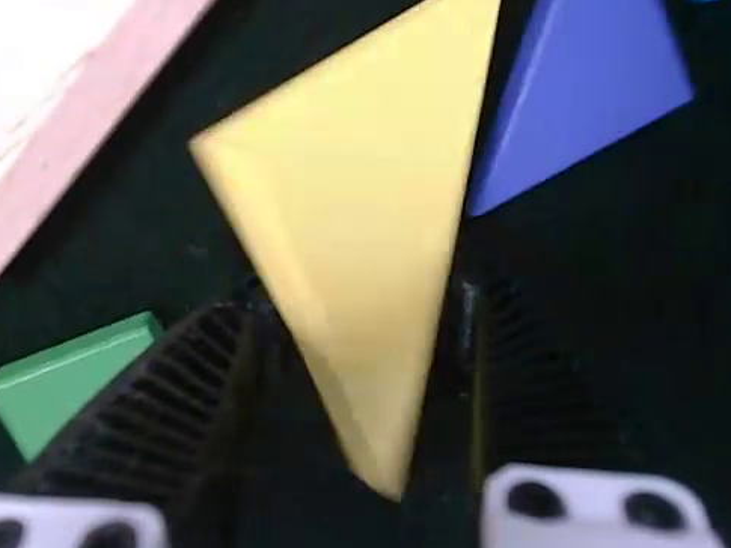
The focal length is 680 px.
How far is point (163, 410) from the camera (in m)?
0.094
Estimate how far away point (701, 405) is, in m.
0.167
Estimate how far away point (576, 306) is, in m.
0.155
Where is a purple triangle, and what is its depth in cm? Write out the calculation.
Pixel: (594, 70)
Opposite edges: (524, 32), (692, 91)
Size in the image = √((692 - 524)² + (91 - 32)²) = 178 px
Physical size ≈ 3.7 cm
Depth = focal length · physical size / size in the image = 680 · 3.7 / 178 = 14.1 cm
